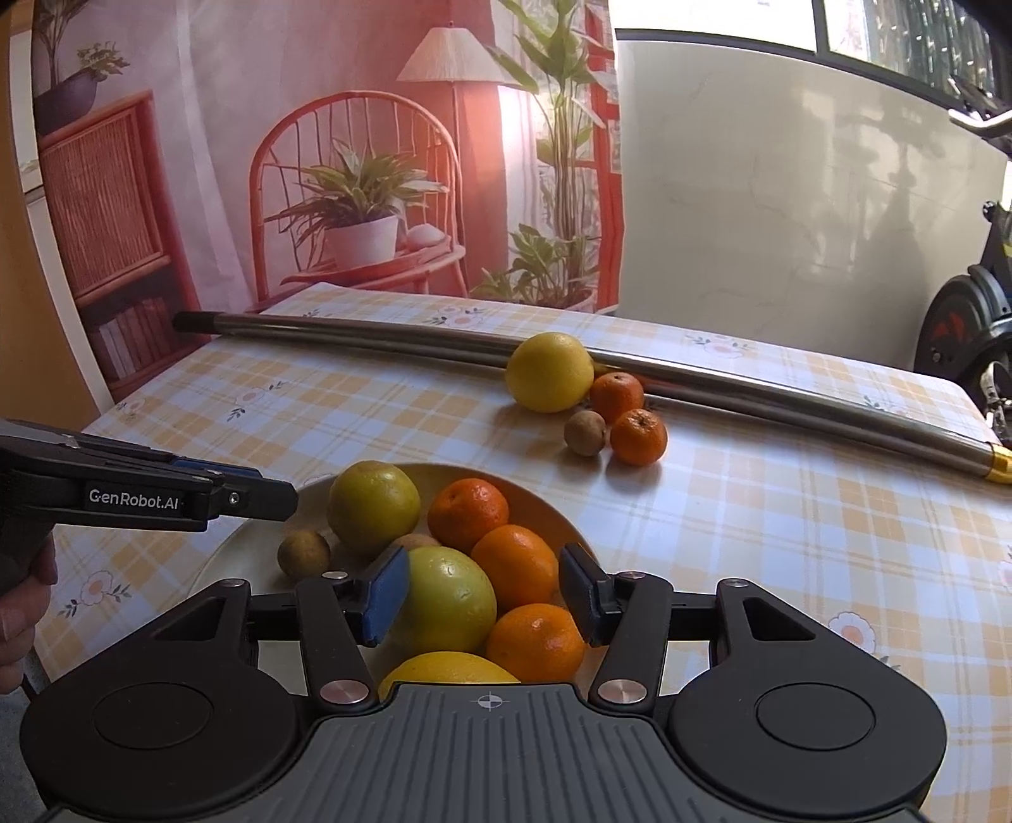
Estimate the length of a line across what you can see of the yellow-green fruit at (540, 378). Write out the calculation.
Physical span ≈ 6.0 cm
Edge pixels: (513, 397), (585, 349)
Apparent span = √((585 - 513)² + (397 - 349)²) = 87 px
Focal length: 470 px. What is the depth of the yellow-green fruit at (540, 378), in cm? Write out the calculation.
Depth = focal length · physical span / apparent span = 470 · 6.0 / 87 = 32.4 cm
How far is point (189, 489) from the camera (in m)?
0.148
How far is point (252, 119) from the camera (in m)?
0.559
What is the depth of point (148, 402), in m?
0.418
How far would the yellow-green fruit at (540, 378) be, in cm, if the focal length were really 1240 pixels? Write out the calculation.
Depth = focal length · physical span / apparent span = 1240 · 6.0 / 87 = 85.5 cm
